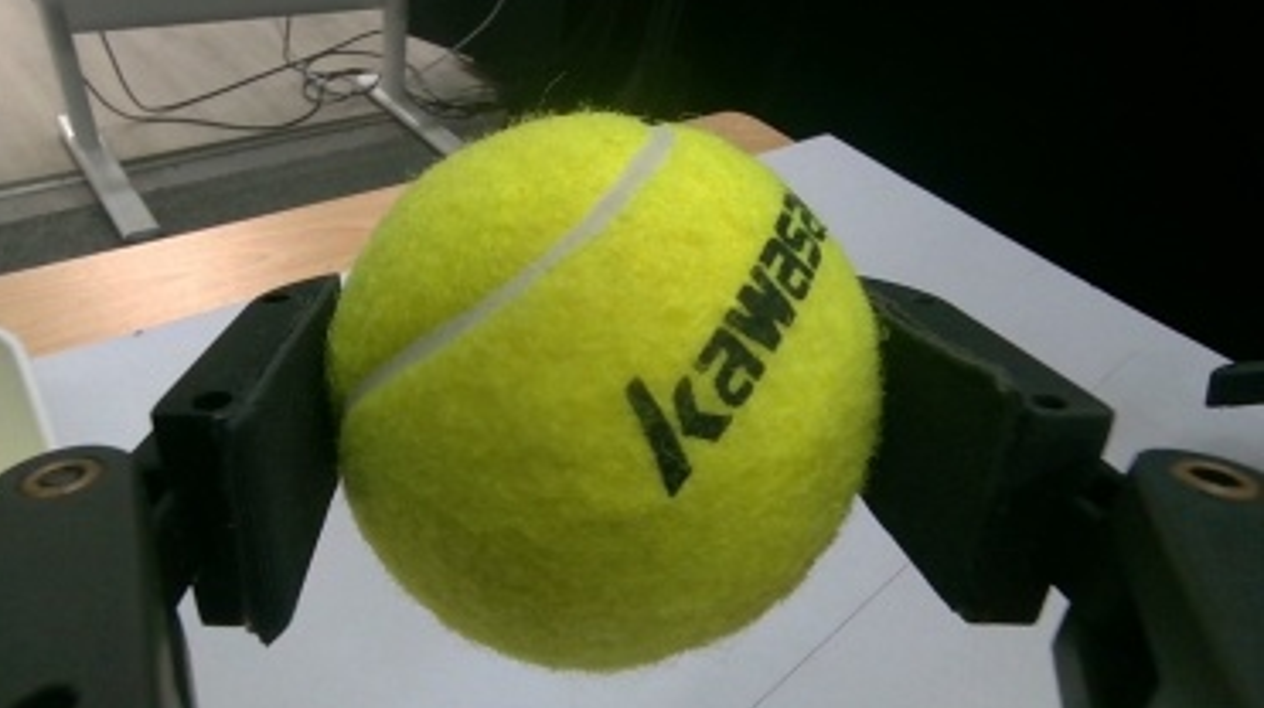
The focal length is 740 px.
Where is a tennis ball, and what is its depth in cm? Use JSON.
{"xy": [604, 348], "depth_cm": 7.4}
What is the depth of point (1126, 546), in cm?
6.8
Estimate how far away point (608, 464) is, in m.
0.074
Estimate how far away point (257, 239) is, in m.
0.464
